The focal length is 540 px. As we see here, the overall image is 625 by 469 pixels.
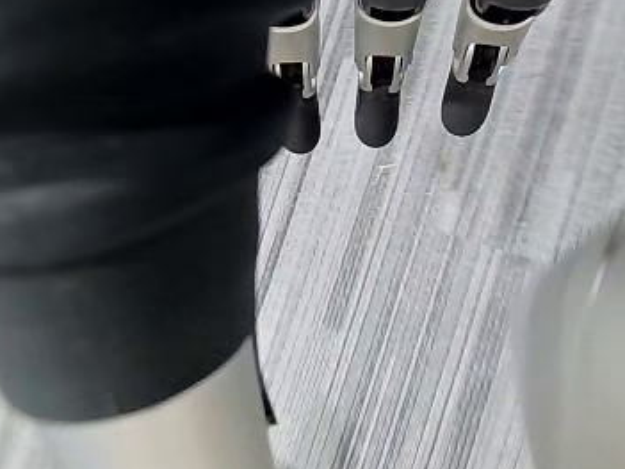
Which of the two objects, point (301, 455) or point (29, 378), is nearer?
point (29, 378)

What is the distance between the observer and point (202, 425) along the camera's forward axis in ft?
0.245

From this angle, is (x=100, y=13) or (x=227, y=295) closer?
(x=100, y=13)

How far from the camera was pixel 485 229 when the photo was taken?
0.587 metres

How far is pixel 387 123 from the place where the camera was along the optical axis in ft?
0.612

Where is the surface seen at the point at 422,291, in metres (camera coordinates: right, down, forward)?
(0.129, 0.065, 0.622)

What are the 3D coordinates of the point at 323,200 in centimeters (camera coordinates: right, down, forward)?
(1.6, -4.6, 71.4)

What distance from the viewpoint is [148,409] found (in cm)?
6.9

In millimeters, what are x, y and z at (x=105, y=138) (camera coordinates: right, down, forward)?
(-20, -9, 52)

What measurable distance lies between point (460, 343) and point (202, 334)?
0.561m

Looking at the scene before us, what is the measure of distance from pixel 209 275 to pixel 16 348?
2.2 centimetres

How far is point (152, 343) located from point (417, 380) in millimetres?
588

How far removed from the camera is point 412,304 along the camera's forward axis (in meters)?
0.628

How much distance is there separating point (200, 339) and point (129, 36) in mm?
38

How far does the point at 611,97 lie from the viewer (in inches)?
20.75

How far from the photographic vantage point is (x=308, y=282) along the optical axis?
71.4 cm

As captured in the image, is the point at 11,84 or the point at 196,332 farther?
the point at 196,332

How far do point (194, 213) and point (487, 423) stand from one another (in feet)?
1.904

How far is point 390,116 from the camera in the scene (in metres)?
0.184

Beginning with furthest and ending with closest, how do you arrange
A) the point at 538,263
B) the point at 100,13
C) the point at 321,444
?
the point at 321,444 > the point at 538,263 > the point at 100,13

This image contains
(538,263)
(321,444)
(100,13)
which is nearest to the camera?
(100,13)

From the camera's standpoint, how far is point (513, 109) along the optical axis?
1.900ft
